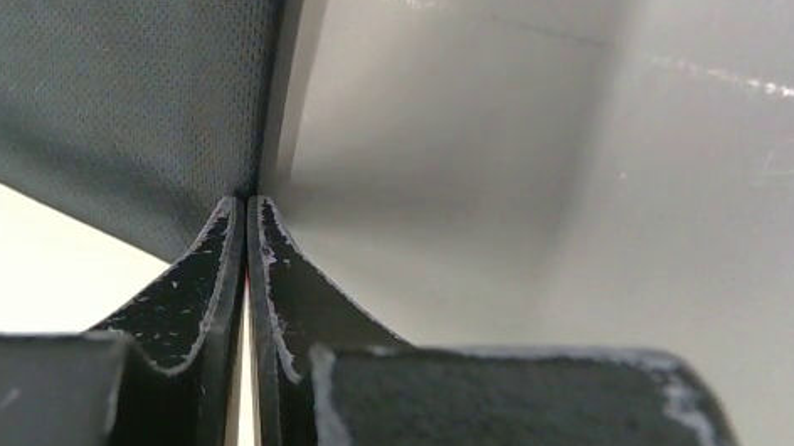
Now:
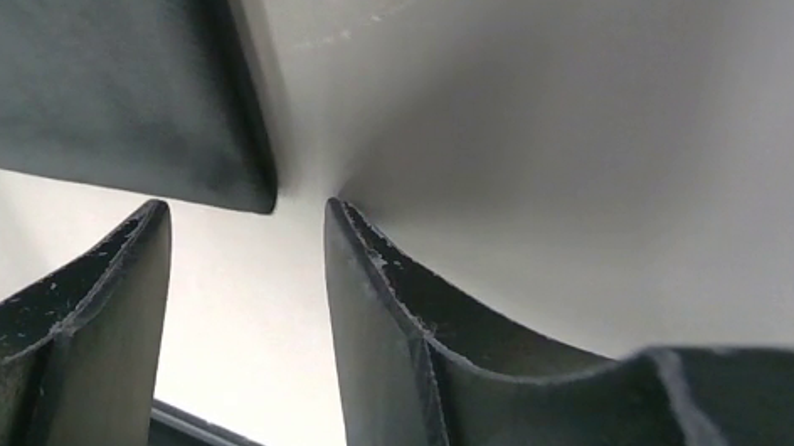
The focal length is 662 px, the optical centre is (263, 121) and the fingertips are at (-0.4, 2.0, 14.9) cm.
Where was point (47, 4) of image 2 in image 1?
[60, 7]
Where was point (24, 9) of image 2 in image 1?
out of view
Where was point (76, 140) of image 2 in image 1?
[30, 145]
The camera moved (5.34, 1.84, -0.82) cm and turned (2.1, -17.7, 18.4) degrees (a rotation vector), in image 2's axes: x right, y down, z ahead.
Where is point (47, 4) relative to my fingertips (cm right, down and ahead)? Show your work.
Match in image 1: (60, 7)
Lens distortion: small
With the camera's turn undone = (60, 7) rotated by (-2.1, 17.7, -18.4) degrees = (248, 71)
Shift in x = 248 - 47 = 201 px
Pixels from centre = 248 - 263 = -15 px
Depth = (focal length × move right - pixels from centre × move ahead) / shift = (662 × 5.34 - (-15) × (-0.82)) / 201 = (3535.08 - 12.3) / 201 = 3522.78 / 201 = 17.5 cm
Right of the camera = (x - centre x) × depth / focal length = (47 - 263) × 17.5 / 662 = -5.7 cm
Down from the camera = (y - centre y) × depth / focal length = (4 - 121) × 17.5 / 662 = -3.1 cm
Offset = (right, down, depth) - fingertips = (-5.7, -3.1, 17.5) - (-0.4, 2.0, 14.9) = (-5.3, -5.1, 2.6) cm
Between the fingers? no
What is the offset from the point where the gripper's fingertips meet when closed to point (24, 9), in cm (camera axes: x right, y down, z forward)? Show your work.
Match in image 1: out of view, so can't triangulate
Depth by eye ≈ 18.3 cm
Right of the camera = (x - centre x) × depth / focal length = (24 - 263) × 18.3 / 662 = -6.6 cm
Down from the camera = (y - centre y) × depth / focal length = (9 - 121) × 18.3 / 662 = -3.1 cm
Offset = (right, down, depth) - fingertips = (-6.6, -3.1, 18.3) - (-0.4, 2.0, 14.9) = (-6.2, -5.1, 3.4) cm
Between the fingers? no
